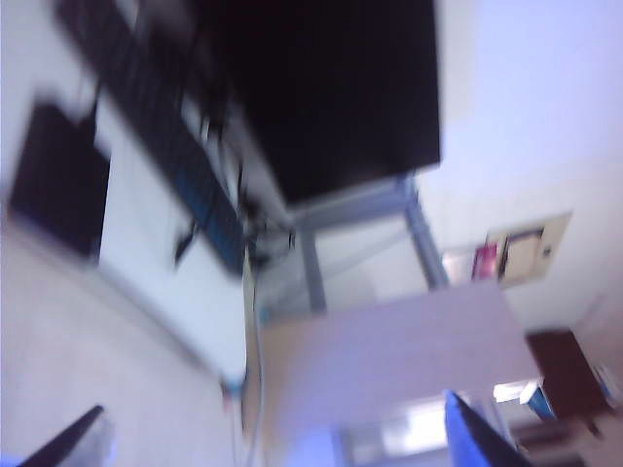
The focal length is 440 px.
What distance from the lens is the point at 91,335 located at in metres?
0.420

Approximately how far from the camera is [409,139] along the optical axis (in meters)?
0.791

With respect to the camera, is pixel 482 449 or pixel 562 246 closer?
pixel 482 449

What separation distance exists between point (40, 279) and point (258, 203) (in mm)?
655

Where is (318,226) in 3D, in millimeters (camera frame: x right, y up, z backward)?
(-2, 21, -1074)

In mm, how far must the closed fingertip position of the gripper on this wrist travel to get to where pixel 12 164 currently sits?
291

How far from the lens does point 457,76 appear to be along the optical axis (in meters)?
0.889

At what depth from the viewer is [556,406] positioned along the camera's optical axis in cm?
181.6

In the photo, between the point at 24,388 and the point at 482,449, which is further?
the point at 24,388

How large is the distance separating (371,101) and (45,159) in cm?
51.6

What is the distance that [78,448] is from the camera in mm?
81

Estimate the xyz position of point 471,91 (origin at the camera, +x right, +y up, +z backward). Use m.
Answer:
(0.316, 0.297, -0.923)

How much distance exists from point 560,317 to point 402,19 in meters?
1.736

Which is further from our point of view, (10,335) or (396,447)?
(396,447)

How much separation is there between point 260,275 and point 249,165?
0.763 ft

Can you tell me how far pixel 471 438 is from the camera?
0.263 ft

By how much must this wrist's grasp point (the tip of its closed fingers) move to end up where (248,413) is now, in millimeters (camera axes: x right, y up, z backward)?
(-110, -263, -650)

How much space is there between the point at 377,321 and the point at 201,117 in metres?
0.474

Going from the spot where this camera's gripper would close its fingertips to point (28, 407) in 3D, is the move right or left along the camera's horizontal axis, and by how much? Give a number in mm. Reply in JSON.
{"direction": "left", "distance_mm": 207}

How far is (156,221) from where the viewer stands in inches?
19.20

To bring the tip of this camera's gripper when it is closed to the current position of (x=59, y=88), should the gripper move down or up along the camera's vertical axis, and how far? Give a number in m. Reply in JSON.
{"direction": "up", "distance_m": 0.162}

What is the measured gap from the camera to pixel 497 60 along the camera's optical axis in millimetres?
874

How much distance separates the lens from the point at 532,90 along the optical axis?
3.107ft

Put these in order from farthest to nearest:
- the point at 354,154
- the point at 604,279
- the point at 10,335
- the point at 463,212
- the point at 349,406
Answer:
1. the point at 604,279
2. the point at 463,212
3. the point at 354,154
4. the point at 349,406
5. the point at 10,335

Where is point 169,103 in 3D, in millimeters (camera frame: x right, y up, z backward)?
(-193, 169, -571)

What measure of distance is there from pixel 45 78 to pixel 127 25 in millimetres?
187

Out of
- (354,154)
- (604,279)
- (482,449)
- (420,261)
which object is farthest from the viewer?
(604,279)
